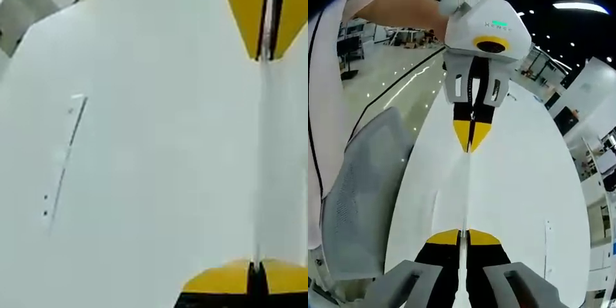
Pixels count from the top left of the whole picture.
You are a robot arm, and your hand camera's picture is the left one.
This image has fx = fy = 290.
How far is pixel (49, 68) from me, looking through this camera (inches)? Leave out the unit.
32.5

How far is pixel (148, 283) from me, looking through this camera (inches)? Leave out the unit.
16.1

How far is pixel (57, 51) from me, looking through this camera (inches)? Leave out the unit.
33.3

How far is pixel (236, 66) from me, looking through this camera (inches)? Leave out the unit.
18.6

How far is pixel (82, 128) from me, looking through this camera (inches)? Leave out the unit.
24.3

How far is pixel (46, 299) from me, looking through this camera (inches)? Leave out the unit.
19.9

